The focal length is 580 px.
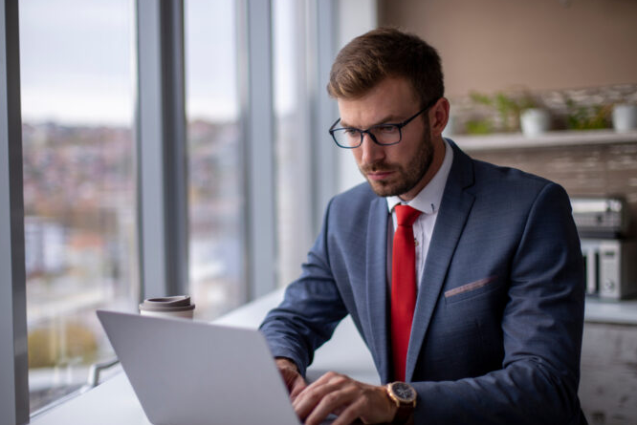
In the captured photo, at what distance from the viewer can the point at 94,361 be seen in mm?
1881

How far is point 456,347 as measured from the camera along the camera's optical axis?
4.46 ft

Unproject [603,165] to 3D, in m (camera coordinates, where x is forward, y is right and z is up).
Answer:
(3.26, 1.59, 0.26)

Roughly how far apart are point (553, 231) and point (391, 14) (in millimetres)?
2857

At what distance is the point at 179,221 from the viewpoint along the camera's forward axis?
213 centimetres

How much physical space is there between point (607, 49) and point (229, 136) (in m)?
2.18

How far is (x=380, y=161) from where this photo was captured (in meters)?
1.39

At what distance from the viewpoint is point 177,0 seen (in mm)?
2097

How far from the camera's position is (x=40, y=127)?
1.65m

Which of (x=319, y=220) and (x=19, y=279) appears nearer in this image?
(x=19, y=279)

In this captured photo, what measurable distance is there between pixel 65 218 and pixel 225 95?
3.78ft

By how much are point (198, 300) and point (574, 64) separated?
2.48 m

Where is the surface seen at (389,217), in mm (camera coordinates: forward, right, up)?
(1559, 190, -13)

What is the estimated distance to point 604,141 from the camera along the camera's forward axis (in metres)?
3.11

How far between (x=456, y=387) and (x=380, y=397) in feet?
0.57

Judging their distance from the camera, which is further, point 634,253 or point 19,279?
point 634,253

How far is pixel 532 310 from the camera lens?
121 cm

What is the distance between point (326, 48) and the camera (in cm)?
373

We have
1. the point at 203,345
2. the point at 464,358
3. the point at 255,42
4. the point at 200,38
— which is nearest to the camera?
the point at 203,345

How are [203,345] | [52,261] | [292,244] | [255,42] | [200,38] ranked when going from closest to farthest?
1. [203,345]
2. [52,261]
3. [200,38]
4. [255,42]
5. [292,244]

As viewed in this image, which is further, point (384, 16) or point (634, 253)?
point (384, 16)

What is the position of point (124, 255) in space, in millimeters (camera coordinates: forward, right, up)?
(2022, -669, -149)

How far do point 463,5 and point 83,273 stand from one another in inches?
111
